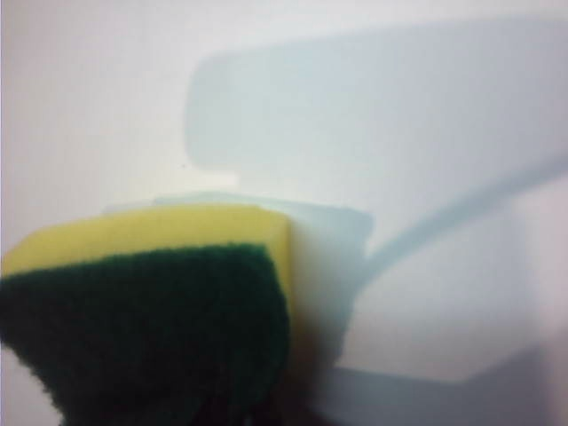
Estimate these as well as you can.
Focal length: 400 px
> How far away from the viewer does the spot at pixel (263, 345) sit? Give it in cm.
Around 10.7 cm
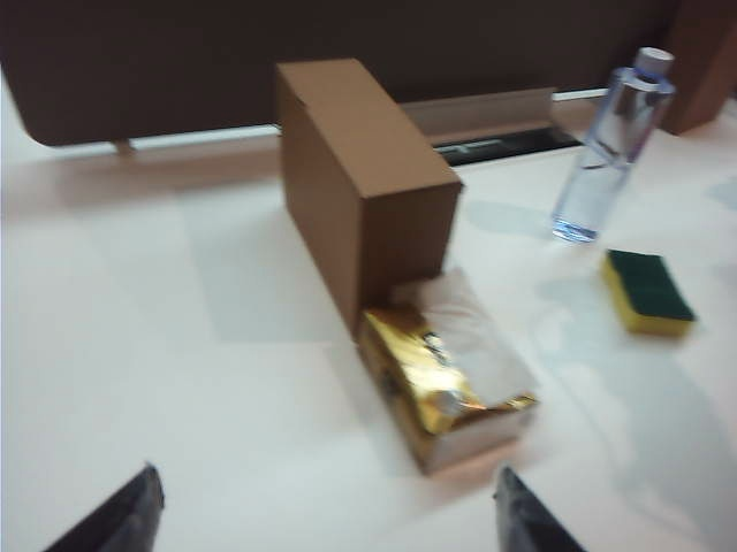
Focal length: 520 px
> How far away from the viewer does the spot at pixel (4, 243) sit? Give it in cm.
Around 55.1 cm
